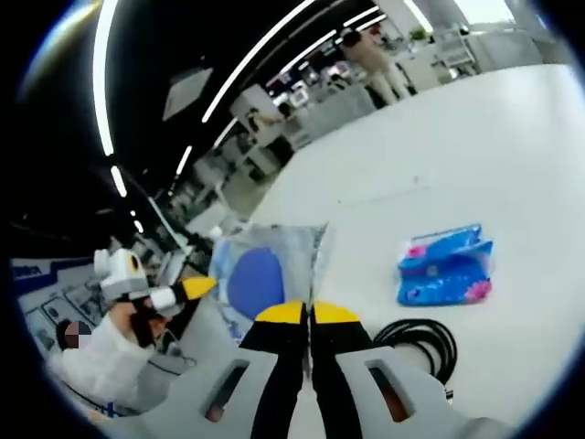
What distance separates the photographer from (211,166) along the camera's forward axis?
4485 mm

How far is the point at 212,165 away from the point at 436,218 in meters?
5.104

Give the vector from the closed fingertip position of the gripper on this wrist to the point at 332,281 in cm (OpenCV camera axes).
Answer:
(4.0, 6.2, 19.6)

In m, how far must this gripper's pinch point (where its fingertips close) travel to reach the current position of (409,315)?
0.159

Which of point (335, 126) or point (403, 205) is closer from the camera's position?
point (403, 205)

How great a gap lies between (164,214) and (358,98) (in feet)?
3.412

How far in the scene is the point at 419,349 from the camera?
153 millimetres

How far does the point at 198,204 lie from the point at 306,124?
4.249 m

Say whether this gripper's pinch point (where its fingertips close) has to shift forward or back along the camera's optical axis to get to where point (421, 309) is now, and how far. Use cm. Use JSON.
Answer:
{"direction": "forward", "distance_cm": 6.1}

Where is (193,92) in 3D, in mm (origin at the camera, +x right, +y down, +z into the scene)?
(-1874, -2067, 2426)

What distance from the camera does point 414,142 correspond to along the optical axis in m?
0.427

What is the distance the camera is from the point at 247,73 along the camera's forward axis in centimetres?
331.0

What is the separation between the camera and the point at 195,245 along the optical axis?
72.9 cm

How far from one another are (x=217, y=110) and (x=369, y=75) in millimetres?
3605

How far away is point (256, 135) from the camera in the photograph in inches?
124.69

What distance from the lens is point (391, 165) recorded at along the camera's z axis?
43.0cm

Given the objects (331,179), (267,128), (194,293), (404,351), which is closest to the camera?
(404,351)

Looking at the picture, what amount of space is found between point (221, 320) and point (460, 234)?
0.573 m

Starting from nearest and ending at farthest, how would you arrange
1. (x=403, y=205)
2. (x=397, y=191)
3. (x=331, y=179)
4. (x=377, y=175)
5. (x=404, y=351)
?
(x=404, y=351)
(x=403, y=205)
(x=397, y=191)
(x=377, y=175)
(x=331, y=179)

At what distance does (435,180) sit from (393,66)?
2.529 m

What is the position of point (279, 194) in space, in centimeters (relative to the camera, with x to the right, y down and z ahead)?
(-10.2, -8.4, 81.8)

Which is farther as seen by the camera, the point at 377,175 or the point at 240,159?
the point at 240,159

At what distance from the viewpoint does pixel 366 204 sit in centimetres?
40.2

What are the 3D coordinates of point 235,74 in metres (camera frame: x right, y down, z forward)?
(-1.454, -2.988, 3.166)

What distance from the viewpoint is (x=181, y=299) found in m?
0.193

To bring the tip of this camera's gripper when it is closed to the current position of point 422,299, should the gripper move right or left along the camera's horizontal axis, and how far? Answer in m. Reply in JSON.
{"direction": "right", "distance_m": 0.137}
